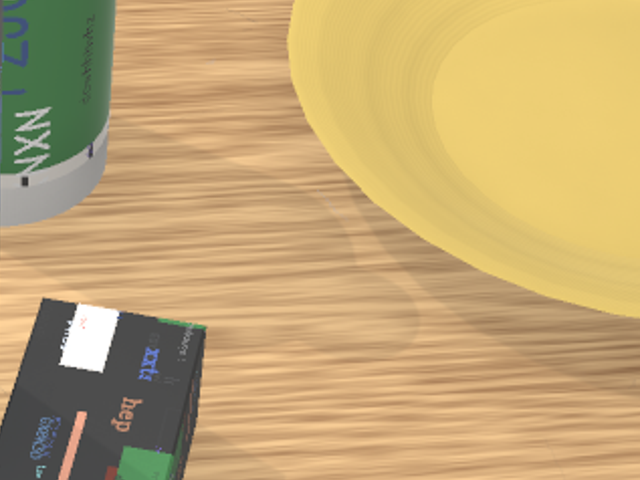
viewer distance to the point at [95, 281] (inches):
26.8
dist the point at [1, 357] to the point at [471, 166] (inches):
6.5
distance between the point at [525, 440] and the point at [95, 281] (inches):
5.2
